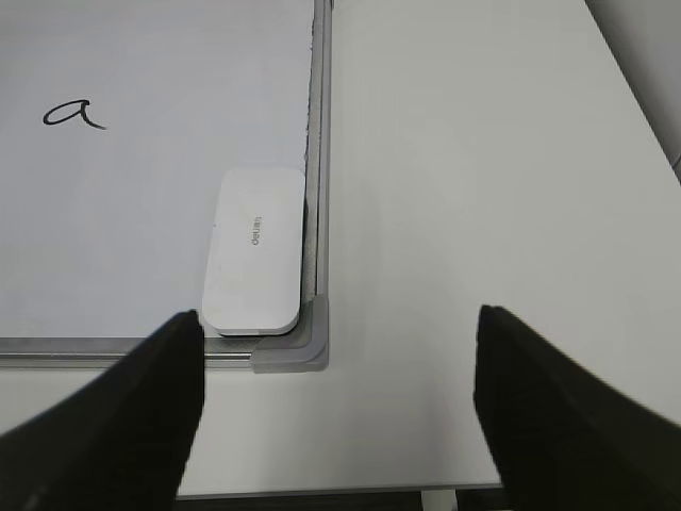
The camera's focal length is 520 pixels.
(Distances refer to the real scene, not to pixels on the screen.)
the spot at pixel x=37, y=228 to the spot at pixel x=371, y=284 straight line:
0.250 metres
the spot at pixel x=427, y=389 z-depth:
0.324 metres
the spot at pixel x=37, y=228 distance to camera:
0.390 metres
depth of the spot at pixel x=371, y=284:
0.366 metres
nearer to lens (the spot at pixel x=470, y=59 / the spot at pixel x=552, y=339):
the spot at pixel x=552, y=339
